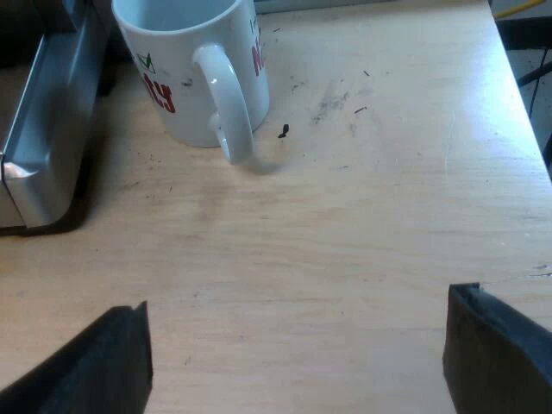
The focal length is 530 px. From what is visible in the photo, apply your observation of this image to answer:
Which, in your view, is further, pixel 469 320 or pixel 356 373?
pixel 356 373

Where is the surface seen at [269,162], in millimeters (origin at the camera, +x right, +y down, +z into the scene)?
(-10, -37, 356)

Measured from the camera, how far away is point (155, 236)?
0.332m

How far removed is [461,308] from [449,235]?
0.219m

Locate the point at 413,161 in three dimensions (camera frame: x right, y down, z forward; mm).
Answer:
(85, -36, 345)

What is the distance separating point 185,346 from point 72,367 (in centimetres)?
21.9

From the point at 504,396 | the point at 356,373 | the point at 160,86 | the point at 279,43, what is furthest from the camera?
the point at 279,43

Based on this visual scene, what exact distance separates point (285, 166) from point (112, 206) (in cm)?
11.7

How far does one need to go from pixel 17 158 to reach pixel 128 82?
0.136 meters

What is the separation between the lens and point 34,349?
0.298 metres

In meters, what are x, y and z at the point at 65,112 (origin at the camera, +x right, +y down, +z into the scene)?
(-0.137, -0.065, 0.334)

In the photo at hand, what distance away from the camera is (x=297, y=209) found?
1.092ft

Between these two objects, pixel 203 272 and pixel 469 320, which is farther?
pixel 203 272

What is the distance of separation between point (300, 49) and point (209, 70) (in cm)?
14.7

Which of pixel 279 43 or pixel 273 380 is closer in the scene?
pixel 273 380

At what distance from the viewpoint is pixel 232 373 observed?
27.8 cm

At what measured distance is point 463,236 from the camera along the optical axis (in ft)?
1.016

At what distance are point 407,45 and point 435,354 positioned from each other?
0.244 metres

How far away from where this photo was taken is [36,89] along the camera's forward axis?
1.108ft

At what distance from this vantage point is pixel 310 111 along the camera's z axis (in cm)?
37.9

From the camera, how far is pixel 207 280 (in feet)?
1.020

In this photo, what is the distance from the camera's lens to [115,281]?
31.7 centimetres

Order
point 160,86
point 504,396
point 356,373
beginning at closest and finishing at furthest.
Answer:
1. point 504,396
2. point 356,373
3. point 160,86
